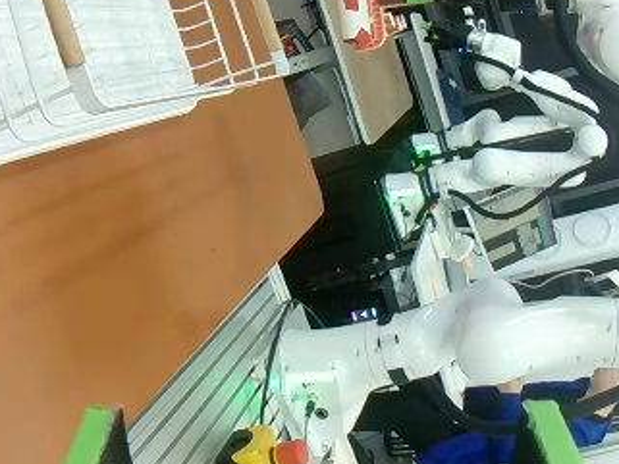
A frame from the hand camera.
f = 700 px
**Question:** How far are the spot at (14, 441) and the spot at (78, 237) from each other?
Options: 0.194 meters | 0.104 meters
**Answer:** 0.194 meters

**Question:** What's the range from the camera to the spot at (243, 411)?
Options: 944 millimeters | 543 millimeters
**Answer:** 944 millimeters

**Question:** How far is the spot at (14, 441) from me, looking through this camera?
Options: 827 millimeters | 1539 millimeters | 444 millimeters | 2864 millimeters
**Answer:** 444 millimeters

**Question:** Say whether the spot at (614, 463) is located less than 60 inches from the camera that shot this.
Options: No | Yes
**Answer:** No

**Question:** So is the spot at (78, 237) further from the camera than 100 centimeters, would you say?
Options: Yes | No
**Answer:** No

